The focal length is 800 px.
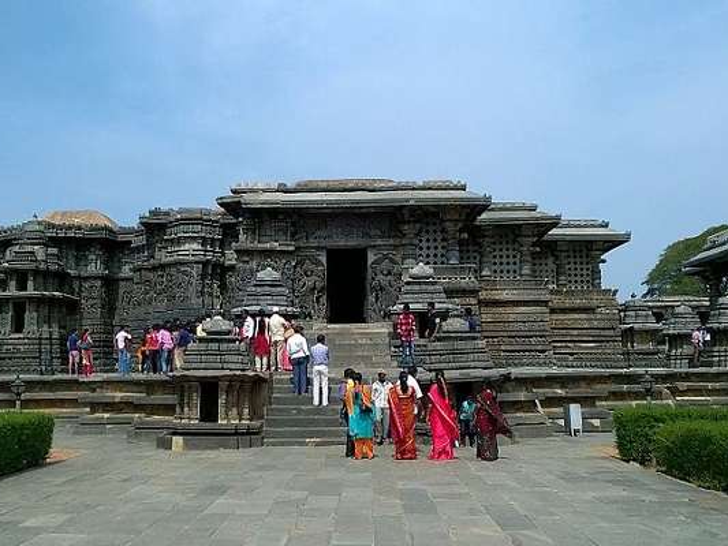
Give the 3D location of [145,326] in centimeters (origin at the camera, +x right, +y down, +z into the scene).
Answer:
(-935, 231, 3368)

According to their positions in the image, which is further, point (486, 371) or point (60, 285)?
point (60, 285)

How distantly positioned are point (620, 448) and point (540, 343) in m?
14.2

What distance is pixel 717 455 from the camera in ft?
31.2

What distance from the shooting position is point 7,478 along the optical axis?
1087 cm

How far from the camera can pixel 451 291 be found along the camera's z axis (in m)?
25.0

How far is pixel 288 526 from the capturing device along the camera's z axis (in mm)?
7377

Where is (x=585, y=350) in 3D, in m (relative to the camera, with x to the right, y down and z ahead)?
(7.98, 2.79, 29.22)

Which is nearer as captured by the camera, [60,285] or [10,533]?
[10,533]

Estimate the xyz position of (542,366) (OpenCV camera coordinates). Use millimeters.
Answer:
(5728, 3002, 25875)

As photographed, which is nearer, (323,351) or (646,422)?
(646,422)

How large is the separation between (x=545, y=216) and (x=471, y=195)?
4.80 m

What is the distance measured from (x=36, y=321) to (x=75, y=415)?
17782 mm

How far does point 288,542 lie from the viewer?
6.73m

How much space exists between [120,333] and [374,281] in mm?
8082

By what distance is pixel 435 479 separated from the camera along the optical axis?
10331 mm

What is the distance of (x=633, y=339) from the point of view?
31.9 meters

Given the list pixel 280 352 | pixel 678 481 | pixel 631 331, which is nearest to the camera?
pixel 678 481

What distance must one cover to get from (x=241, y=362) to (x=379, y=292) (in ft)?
37.8

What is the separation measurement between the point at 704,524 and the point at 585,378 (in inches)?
440

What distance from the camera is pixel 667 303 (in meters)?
41.9

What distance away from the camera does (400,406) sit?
12.6 meters

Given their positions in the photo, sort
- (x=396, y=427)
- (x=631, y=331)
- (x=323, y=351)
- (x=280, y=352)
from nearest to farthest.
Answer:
1. (x=396, y=427)
2. (x=323, y=351)
3. (x=280, y=352)
4. (x=631, y=331)
